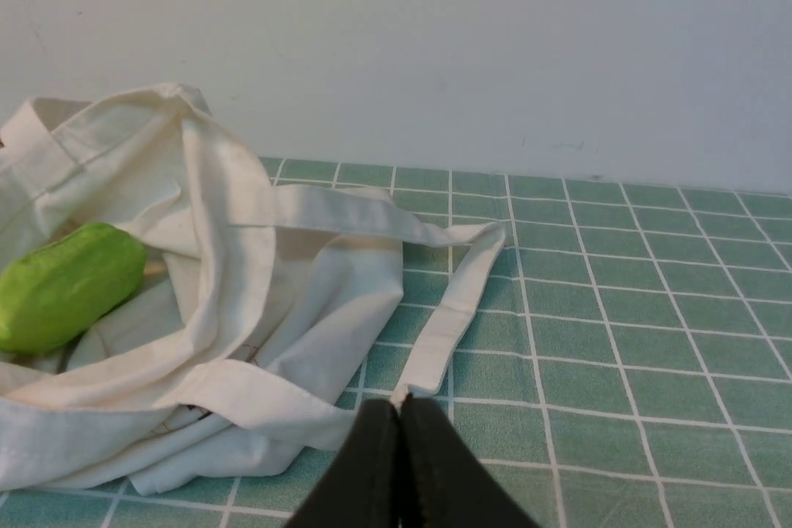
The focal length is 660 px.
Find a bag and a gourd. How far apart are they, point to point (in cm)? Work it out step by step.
Bag: at (196, 393), depth ≈ 27.9 cm
Gourd: at (59, 288), depth ≈ 32.3 cm
Gap across the image ≈ 8.8 cm
Depth gap = 32.3 − 27.9 = 4.4 cm
Distance = √(gap across the image² + depth gap²) = √(8.8² + 4.4²) = 9.8 cm
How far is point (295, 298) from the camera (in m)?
0.364
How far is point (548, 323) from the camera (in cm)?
40.2
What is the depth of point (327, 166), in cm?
56.2
